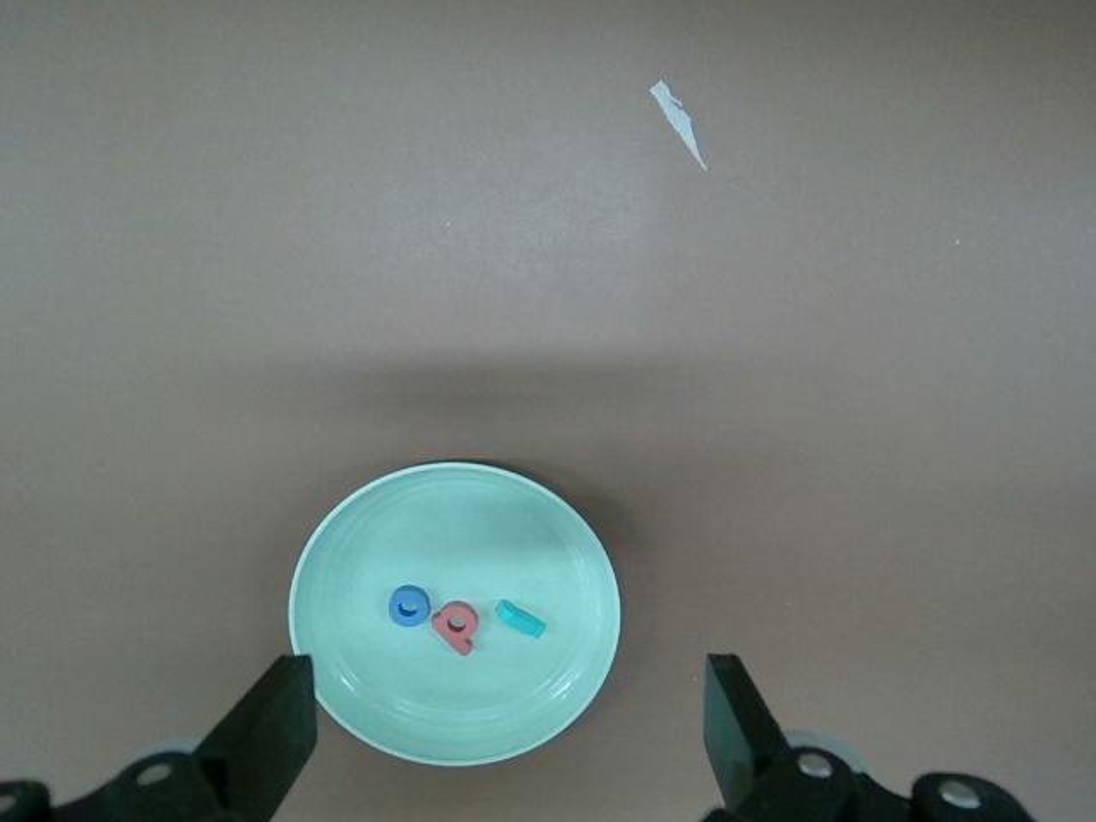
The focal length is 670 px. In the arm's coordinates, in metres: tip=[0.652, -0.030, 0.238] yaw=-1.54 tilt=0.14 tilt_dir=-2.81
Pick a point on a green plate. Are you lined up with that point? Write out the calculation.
Green plate: at (476, 535)
Where the gripper would land: (519, 433)
Error right in the image: about -0.028 m
Error up in the image: about -0.062 m
Image right, in the arm's axes = (cos(yaw), sin(yaw)) = (cos(-1.54), sin(-1.54)) = (0.031, -1.000)
Image up, in the arm's axes = (-sin(yaw), cos(yaw)) = (1.000, 0.031)
Move = error right * image right + error up * image up = -0.028 * (0.031, -1.000) + (-0.062) * (1.000, 0.031) = (-0.063, 0.026) m
New position = tip + move = (0.652, -0.030) + (-0.063, 0.026) = (0.589, -0.004) m
Length of the move = sqrt((-0.063)^2 + 0.026^2) = 0.068 m
Lined up (within 0.02 m)? 0.068 >= 0.02, so no
